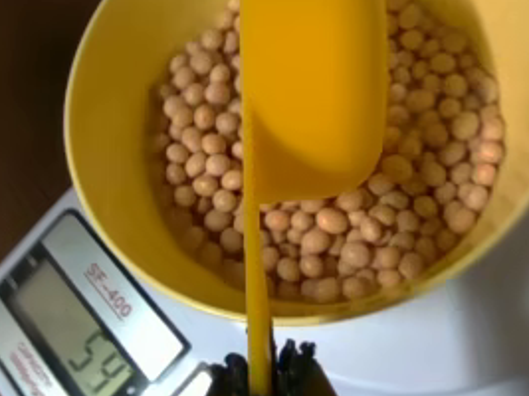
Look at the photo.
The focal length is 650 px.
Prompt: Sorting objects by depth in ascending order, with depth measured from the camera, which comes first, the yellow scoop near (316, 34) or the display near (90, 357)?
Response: the yellow scoop

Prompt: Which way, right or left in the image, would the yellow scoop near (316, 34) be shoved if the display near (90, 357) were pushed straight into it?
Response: right

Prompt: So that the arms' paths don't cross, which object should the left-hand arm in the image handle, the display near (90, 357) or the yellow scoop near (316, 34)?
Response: the display

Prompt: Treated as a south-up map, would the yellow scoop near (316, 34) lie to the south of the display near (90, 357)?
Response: yes

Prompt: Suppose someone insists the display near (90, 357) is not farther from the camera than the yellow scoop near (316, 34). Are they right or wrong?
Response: wrong

